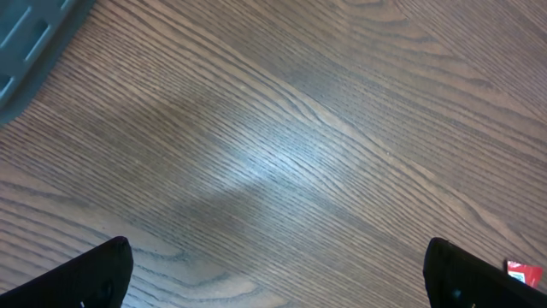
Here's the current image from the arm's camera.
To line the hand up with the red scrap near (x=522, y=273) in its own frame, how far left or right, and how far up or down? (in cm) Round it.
right: 26 and down: 17

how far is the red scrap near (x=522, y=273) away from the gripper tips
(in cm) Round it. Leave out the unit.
34

